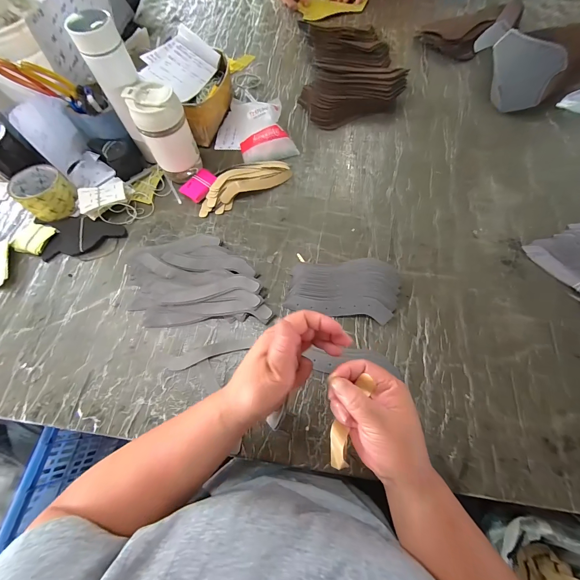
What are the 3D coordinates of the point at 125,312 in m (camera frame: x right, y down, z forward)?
(-0.273, 0.038, 0.461)

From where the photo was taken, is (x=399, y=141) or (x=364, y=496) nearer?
(x=364, y=496)

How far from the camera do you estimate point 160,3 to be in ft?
2.74

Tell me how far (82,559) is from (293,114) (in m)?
0.76

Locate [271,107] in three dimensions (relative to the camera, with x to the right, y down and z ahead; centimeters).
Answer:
(-3.8, -38.7, 59.0)

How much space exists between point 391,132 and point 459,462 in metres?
0.62

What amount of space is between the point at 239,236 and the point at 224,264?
0.229ft

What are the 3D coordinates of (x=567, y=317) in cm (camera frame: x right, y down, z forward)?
(42.3, 4.3, 42.4)

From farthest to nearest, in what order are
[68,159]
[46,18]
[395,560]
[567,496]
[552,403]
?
[68,159] → [46,18] → [552,403] → [567,496] → [395,560]

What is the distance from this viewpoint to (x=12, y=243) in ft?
1.66

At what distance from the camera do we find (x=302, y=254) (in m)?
0.49

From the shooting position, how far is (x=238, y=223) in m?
0.53

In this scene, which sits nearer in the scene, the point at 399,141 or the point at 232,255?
the point at 232,255

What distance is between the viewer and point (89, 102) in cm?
46.6

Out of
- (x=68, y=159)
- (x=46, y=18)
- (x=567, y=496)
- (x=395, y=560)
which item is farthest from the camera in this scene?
(x=68, y=159)

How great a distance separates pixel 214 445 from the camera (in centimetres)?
26.6

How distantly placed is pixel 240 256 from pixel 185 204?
0.554 ft

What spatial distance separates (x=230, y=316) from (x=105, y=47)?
0.43m

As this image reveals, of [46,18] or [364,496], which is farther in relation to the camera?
[46,18]

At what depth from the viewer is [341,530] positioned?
245 mm

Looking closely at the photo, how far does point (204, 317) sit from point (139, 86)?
39.3 centimetres

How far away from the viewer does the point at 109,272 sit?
49.1 centimetres

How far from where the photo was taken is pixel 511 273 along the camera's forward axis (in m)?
0.47
